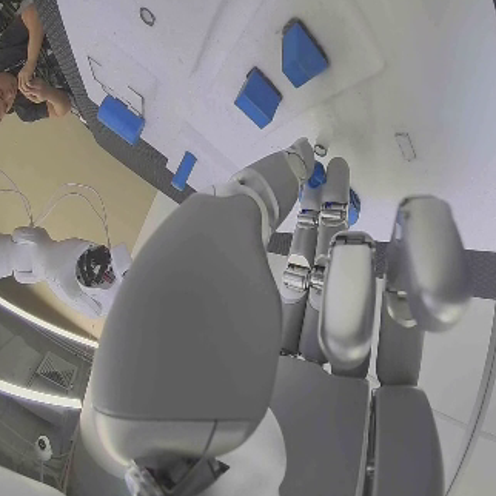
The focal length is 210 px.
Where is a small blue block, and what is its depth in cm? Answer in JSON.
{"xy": [259, 100], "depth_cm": 10.5}
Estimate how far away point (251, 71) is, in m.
0.105
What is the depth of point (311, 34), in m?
0.076
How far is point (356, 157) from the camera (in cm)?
13.5
